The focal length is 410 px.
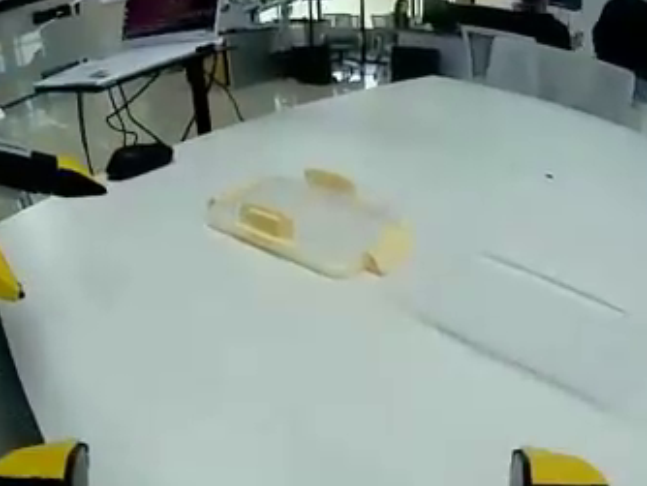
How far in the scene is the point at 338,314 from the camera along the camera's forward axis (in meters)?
0.280

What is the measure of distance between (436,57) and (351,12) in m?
2.025

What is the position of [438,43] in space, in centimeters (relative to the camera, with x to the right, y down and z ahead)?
(117.3, -197.9, 360.6)

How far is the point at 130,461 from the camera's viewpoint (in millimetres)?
178

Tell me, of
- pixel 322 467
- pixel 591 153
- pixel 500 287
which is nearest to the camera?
pixel 322 467

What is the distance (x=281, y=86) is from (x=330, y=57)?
73.4 centimetres

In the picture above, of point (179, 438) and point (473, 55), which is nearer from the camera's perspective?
point (179, 438)

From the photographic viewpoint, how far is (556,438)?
0.606 feet

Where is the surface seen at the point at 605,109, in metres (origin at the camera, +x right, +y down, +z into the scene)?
(0.754, -0.356, 0.853)

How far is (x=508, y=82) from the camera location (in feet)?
3.341

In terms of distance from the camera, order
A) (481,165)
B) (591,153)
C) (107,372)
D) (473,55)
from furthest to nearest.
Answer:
(473,55)
(591,153)
(481,165)
(107,372)

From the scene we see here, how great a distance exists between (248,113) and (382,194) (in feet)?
11.350

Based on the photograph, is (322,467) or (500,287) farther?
(500,287)

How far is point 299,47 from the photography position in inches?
185.68

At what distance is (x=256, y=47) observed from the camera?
4517mm

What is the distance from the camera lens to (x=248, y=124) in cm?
67.6

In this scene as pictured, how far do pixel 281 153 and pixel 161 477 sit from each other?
44.9 centimetres

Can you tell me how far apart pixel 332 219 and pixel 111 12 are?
578.8 centimetres

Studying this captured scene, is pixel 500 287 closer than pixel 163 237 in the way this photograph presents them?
Yes

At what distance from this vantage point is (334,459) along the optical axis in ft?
0.612

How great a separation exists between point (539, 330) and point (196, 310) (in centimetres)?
24.9

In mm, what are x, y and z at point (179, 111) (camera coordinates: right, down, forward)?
(-1427, -1335, 3762)

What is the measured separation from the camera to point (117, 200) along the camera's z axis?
449 millimetres
